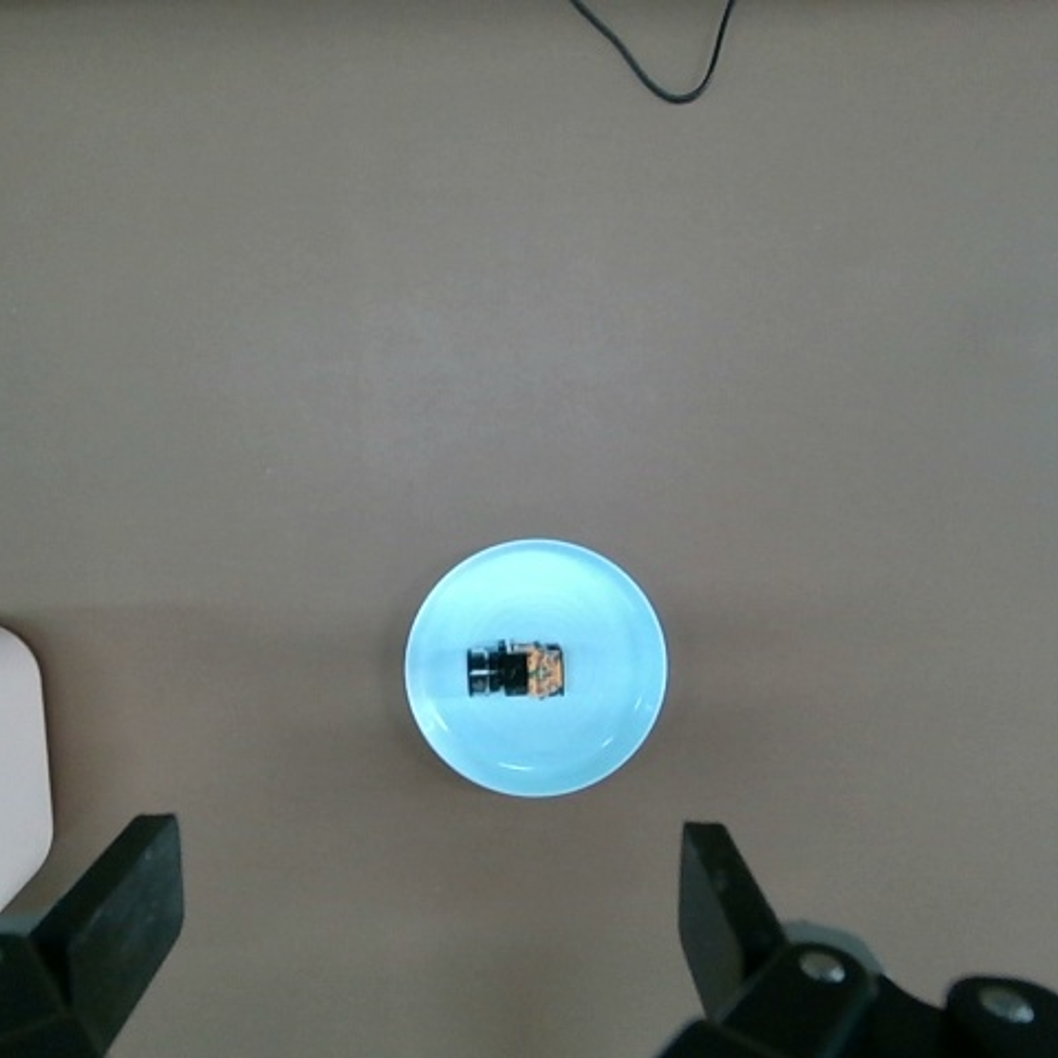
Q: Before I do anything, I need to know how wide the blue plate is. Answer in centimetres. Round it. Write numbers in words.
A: Eighteen centimetres.
